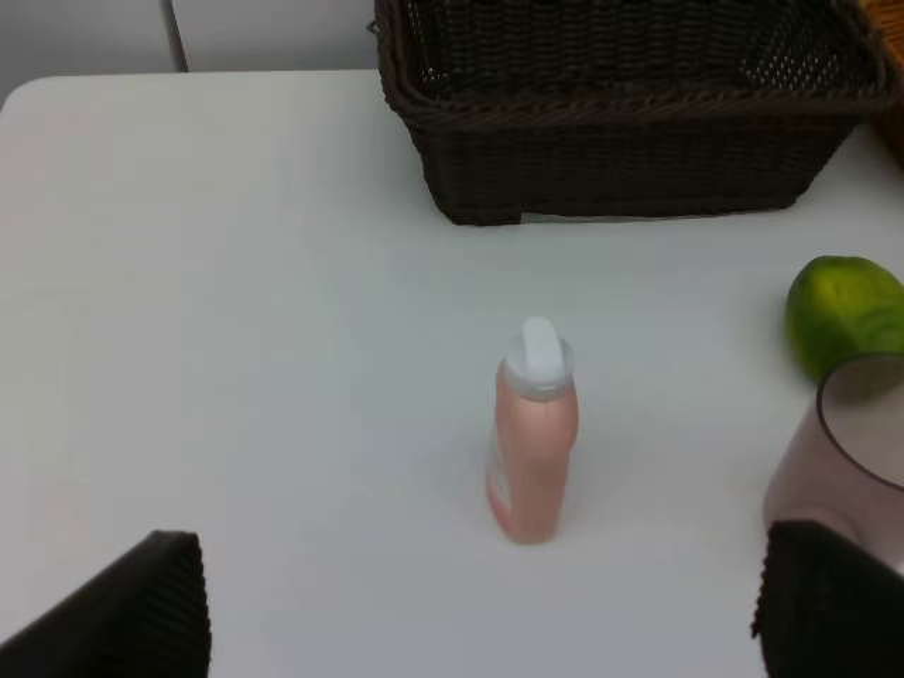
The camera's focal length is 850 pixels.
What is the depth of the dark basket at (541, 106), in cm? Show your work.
Physical size ≈ 25.4 cm
Edge pixels: (397, 112), (876, 112)
Size in the image = 876 - 397 = 479 px
Distance = focal length · physical size / size in the image = 850 · 25.4 / 479 = 45.1 cm
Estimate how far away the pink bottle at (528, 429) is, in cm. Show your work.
Physical size ≈ 3.4 cm
Edge pixels: (494, 427), (575, 434)
Size in the image = √((575 - 494)² + (434 - 427)²) = 81 px
Distance = focal length · physical size / size in the image = 850 · 3.4 / 81 = 35.7 cm
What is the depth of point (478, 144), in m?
0.468
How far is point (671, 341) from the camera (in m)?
0.485
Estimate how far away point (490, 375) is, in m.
0.466
